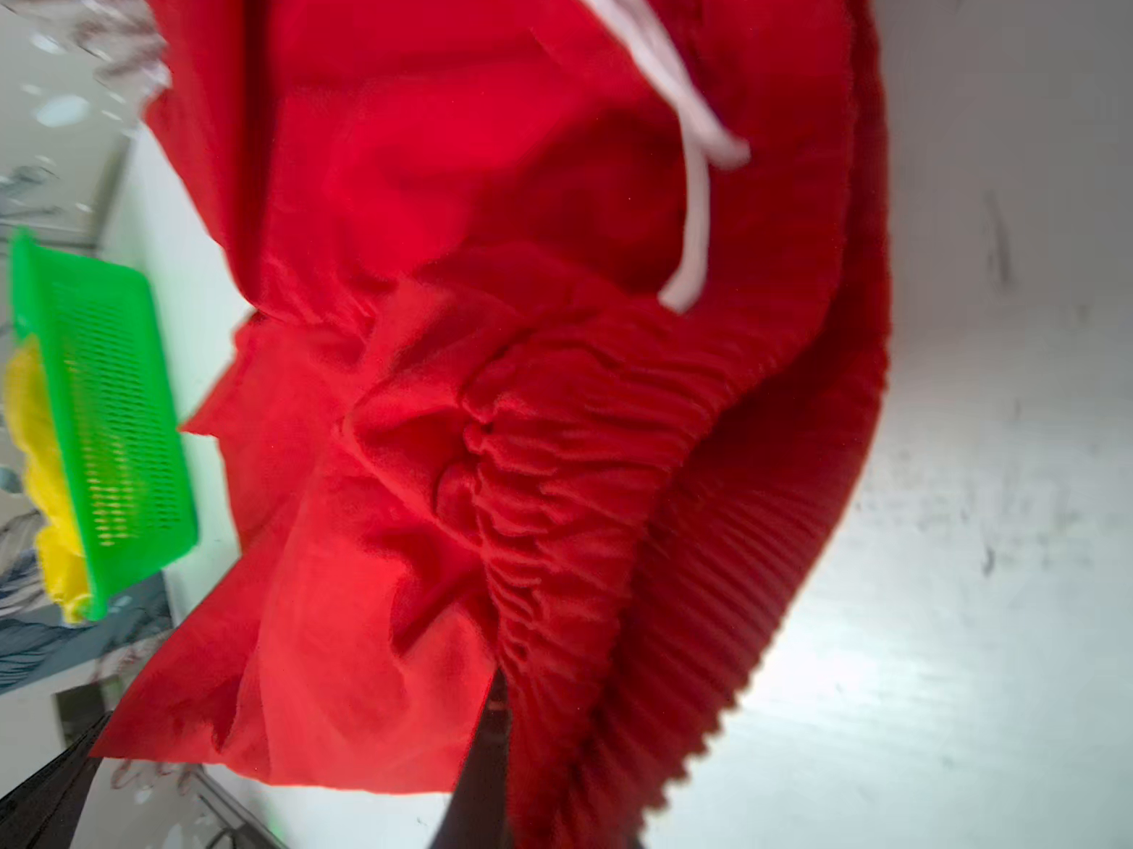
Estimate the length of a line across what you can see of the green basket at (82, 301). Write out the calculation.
True span ≈ 31.3 cm
Opposite edges: (71, 255), (139, 580)
Span in pixels = √((139 − 71)² + (580 − 255)²) = 332 px
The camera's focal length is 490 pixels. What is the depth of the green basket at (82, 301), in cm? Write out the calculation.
Depth = focal length × true span / span in pixels = 490 × 31.3 / 332 = 46.2 cm
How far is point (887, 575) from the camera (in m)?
0.13
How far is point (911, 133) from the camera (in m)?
0.12
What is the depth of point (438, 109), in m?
0.19
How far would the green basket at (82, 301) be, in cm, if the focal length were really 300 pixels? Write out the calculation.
Depth = focal length × true span / span in pixels = 300 × 31.3 / 332 = 28.3 cm
